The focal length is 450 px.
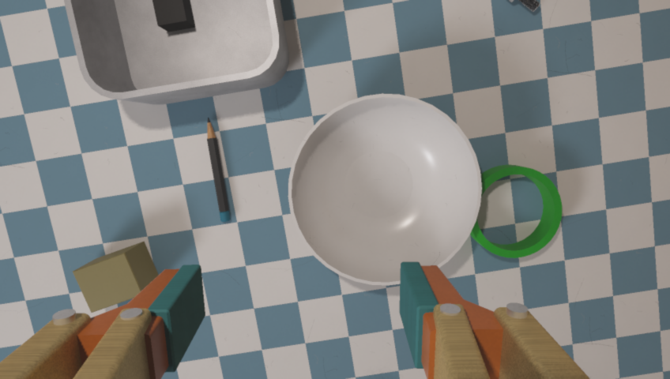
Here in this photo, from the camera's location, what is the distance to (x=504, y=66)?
441 mm

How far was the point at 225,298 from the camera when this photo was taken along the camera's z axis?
471mm

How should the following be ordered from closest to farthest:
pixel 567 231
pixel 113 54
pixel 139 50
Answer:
pixel 113 54 → pixel 139 50 → pixel 567 231

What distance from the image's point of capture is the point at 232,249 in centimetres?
46.4

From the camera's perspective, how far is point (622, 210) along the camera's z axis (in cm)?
46.1

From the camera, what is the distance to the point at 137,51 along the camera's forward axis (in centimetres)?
43.4

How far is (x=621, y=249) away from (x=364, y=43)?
1.121 feet

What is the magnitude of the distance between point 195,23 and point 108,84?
0.340 ft

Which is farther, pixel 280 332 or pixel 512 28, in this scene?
pixel 280 332

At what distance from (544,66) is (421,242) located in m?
0.212

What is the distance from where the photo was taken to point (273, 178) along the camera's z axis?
45.4 centimetres

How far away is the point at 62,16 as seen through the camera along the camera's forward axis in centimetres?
43.2

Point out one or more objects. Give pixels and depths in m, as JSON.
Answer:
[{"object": "bowl", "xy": [384, 188], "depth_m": 0.452}, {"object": "bin", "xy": [163, 57], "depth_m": 0.435}, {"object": "pencil", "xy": [217, 174], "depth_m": 0.444}, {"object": "cube", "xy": [174, 14], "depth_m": 0.404}, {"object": "block", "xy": [115, 276], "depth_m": 0.421}]

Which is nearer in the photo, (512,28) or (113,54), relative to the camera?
(113,54)

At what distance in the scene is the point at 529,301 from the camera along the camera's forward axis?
1.553ft

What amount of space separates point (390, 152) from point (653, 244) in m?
0.293

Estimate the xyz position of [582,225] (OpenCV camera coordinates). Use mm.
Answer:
(257, 37, 462)

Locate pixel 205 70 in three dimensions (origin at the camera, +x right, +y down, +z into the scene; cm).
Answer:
(-12.7, -11.7, 43.7)
